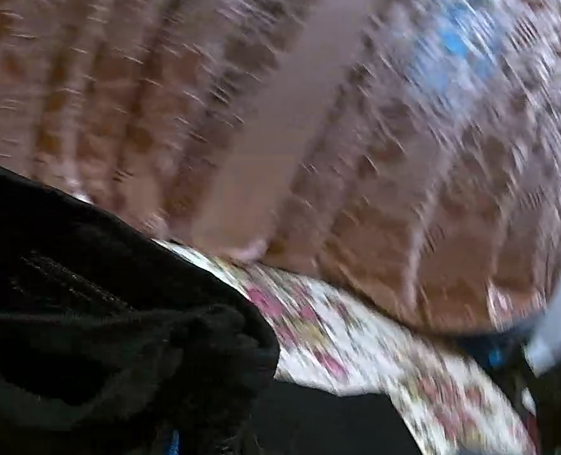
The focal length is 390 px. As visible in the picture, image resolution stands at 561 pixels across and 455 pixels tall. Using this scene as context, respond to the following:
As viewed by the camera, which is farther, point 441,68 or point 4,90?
point 441,68

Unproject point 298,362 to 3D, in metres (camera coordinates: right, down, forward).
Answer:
(0.025, 0.162, 0.454)

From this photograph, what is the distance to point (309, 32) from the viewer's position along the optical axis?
475 millimetres

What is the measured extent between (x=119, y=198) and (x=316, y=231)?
340 millimetres

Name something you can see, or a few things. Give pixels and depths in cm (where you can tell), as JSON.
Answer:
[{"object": "pants", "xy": [61, 309]}, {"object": "brown patterned curtain", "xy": [214, 61], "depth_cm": 44.6}]

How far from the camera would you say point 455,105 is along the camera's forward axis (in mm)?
623

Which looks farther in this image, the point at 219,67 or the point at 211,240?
the point at 211,240

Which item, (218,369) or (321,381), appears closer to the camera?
(218,369)

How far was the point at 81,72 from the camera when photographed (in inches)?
15.70

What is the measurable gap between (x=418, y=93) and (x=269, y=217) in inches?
13.63

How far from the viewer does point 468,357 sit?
856mm

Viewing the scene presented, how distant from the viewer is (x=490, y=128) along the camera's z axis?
2.107 feet

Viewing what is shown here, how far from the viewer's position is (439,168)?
0.679 metres

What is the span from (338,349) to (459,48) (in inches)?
21.59

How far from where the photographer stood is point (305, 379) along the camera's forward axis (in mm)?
429

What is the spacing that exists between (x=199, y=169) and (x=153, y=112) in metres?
0.111

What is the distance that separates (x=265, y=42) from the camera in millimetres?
481

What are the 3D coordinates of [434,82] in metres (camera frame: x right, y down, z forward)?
(0.274, -0.261, 0.616)
